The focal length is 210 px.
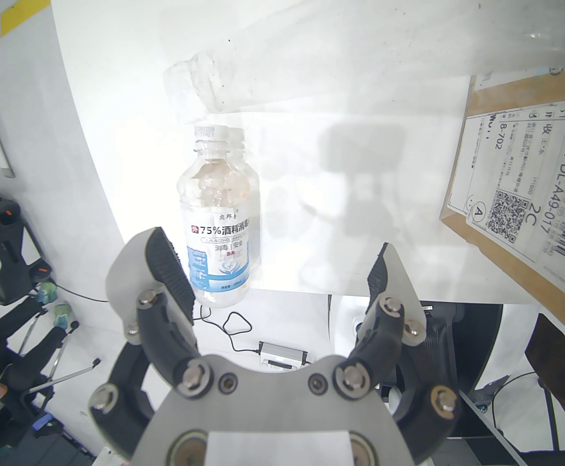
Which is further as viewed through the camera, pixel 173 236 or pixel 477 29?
pixel 173 236

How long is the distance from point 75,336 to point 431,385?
258.7 centimetres

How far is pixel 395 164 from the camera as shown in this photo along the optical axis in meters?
0.189

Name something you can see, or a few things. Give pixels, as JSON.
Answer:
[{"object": "clear bottle", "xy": [218, 219]}]

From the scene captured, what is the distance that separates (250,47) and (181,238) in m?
0.215

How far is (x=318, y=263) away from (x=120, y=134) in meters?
0.269

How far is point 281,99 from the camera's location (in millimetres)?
184

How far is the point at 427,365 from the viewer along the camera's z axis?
0.072m

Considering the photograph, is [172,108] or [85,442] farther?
[85,442]

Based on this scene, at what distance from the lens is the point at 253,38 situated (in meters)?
0.168

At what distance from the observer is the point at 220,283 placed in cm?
21.1

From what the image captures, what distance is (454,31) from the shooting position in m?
0.139

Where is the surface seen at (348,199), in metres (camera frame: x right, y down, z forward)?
(0.074, -0.035, 0.211)

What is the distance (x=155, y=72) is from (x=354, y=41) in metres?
0.181

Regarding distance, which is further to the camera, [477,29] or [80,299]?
[80,299]

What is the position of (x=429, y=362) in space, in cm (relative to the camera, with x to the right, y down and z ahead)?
(5.6, 4.7, 7.3)

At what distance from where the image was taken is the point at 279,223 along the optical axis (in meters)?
0.238

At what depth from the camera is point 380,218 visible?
213 millimetres
